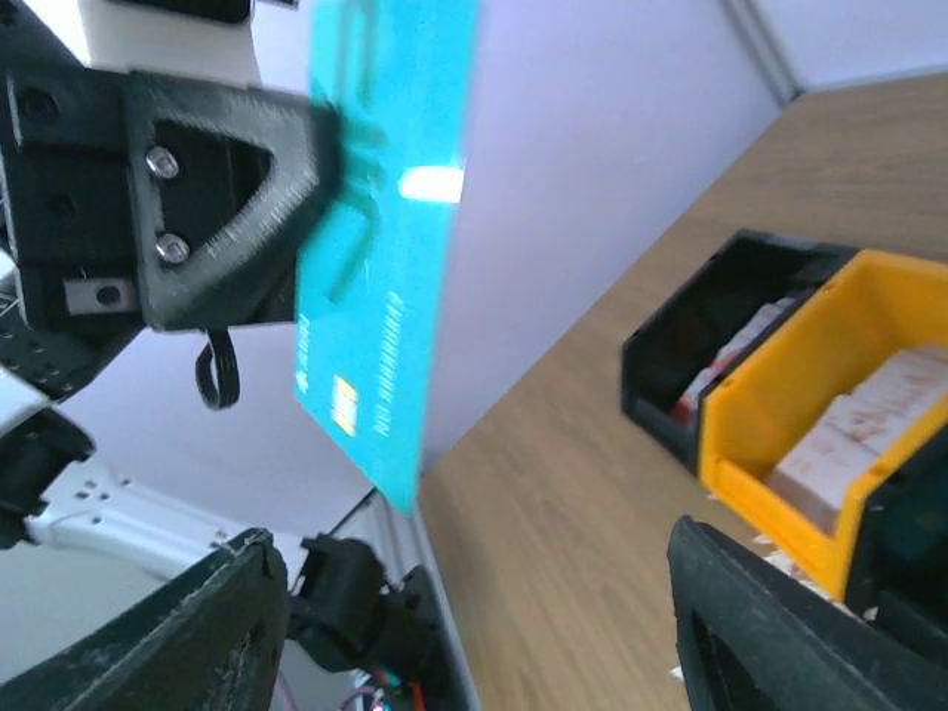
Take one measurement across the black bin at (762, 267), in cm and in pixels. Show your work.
True size ≈ 18.7 cm
Edges: (646, 428), (784, 235)
Apparent size = √((784 − 646)² + (428 − 235)²) = 237 px
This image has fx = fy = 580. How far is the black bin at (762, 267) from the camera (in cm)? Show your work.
Distance from the camera = focal length × true size / apparent size = 580 × 18.7 / 237 = 45.8 cm
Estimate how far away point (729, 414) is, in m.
0.37
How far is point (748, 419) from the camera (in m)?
0.38
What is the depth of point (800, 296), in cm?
37.9
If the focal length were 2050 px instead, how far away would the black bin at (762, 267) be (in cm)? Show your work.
Distance from the camera = focal length × true size / apparent size = 2050 × 18.7 / 237 = 161.8 cm
